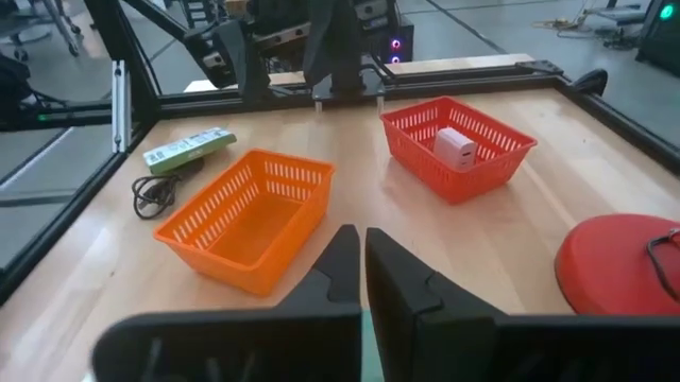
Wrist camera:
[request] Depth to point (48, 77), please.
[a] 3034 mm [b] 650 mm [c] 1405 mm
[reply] a
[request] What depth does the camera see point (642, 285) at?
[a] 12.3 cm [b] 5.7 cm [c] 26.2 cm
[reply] c
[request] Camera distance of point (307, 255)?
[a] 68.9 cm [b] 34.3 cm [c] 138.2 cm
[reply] b
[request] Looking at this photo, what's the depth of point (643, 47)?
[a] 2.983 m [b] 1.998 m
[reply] a
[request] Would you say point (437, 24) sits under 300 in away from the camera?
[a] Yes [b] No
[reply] a
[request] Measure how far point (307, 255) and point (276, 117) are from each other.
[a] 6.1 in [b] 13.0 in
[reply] b
